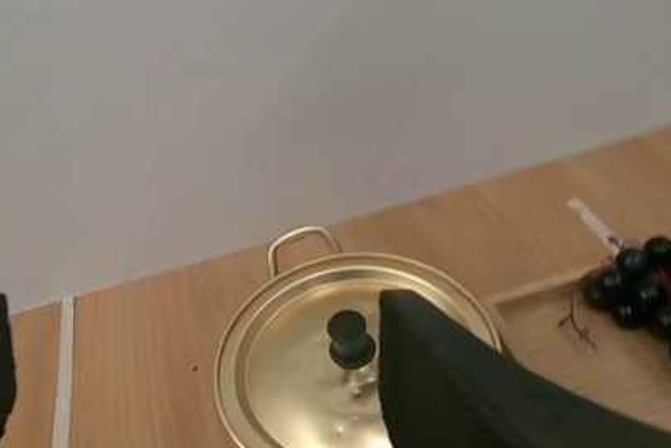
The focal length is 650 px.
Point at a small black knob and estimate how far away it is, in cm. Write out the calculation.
Position in the image: (350, 335)
Edge pixels: (349, 309), (354, 371)
Apparent span = √((354 - 349)² + (371 - 309)²) = 62 px
True span ≈ 3.5 cm
Depth = focal length × true span / apparent span = 650 × 3.5 / 62 = 36.7 cm
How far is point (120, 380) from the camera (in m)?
0.496
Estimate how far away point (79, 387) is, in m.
0.499
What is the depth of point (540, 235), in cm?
52.8
